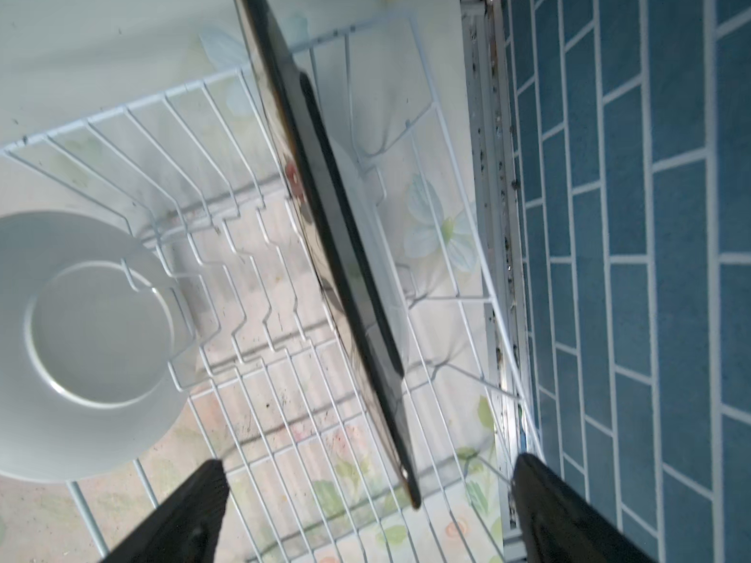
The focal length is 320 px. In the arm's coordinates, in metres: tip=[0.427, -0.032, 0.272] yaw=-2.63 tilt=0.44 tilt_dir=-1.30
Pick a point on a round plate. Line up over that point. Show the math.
Round plate: pixel (28, 324)
Spot straight below the gripper: (334, 327)
Gap right in the image ~ -0.189 m
Gap up in the image ~ 0.026 m
Image right, in the arm's axes = (cos(yaw), sin(yaw)) = (cos(-2.63), sin(-2.63)) = (-0.872, -0.490)
Image up, in the arm's axes = (-sin(yaw), cos(yaw)) = (0.490, -0.872)
Move = gap right * image right + gap up * image up = -0.189 * (-0.872, -0.490) + 0.026 * (0.490, -0.872) = (0.178, 0.070) m
Goal = tip + move = (0.427, -0.032) + (0.178, 0.070) = (0.605, 0.038) m
Distance to move = sqrt(0.178**2 + 0.070**2) = 0.191 m
Lined up before moving (within 0.02 m)? 0.191 >= 0.02, so no
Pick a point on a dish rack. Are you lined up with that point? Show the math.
Dish rack: pixel (134, 168)
Spot straight below the gripper: (334, 327)
Gap right in the image ~ -0.195 m
Gap up in the image ~ 0.151 m
Image right, in the arm's axes = (cos(yaw), sin(yaw)) = (cos(-2.63), sin(-2.63)) = (-0.872, -0.490)
Image up, in the arm's axes = (-sin(yaw), cos(yaw)) = (0.490, -0.872)
Move = gap right * image right + gap up * image up = -0.195 * (-0.872, -0.490) + 0.151 * (0.490, -0.872) = (0.244, -0.036) m
Goal = tip + move = (0.427, -0.032) + (0.244, -0.036) = (0.671, -0.068) m
Distance to move = sqrt(0.244**2 + (-0.036)**2) = 0.247 m
Lined up (within 0.02 m)? 0.247 >= 0.02, so no
